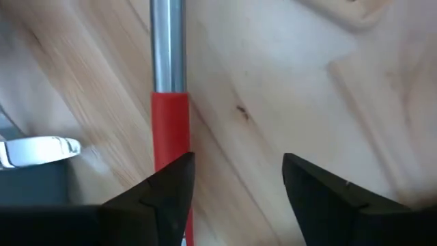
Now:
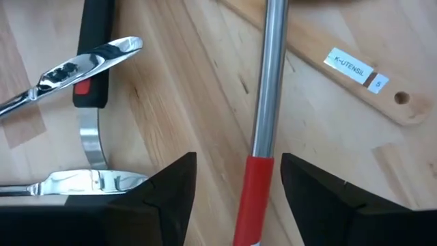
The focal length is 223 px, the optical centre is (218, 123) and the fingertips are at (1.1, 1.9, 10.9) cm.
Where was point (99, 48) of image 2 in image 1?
out of view
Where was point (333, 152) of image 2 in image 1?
[280, 76]
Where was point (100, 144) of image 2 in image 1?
[3, 110]
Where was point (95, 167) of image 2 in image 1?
[7, 137]
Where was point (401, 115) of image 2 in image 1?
[354, 14]
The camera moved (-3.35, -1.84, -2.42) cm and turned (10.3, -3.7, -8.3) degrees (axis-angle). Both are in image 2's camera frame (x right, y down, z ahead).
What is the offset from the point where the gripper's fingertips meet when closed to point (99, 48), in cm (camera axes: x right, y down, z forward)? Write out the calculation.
Match in image 1: out of view, so can't triangulate
Depth ≈ 15.5 cm
Right of the camera ≈ -8.4 cm
Down from the camera ≈ -5.3 cm
From the fingertips = (right, down, depth) - fingertips = (-8.4, -5.3, 15.5) - (1.1, 1.9, 10.9) = (-9.5, -7.2, 4.6) cm
Between the fingers? no
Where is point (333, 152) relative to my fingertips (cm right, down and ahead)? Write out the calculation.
Match in image 1: (280, 76)
Lens distortion: small
With the camera's turn undone = (280, 76) rotated by (-10.3, 3.7, 8.3) degrees = (298, 127)
Disparity in x = 298 - 333 = -35 px
Pixels from centre = 298 - 218 = 80 px
Depth = (focal length · move right - pixels from centre · move ahead) / disparity = (223 · (-3.35) - 80 · (-2.42)) / (-35) = (-747.05 - (-193.6)) / (-35) = -553.45 / (-35) = 15.8 cm
Right of the camera = (x - centre x) · depth / focal length = (333 - 218) · 15.8 / 223 = 8.1 cm
Down from the camera = (y - centre y) · depth / focal length = (152 - 123) · 15.8 / 223 = 2.1 cm
From the fingertips = (right, down, depth) - fingertips = (8.1, 2.1, 15.8) - (1.1, 1.9, 10.9) = (7.0, 0.2, 4.9) cm
Between the fingers? no
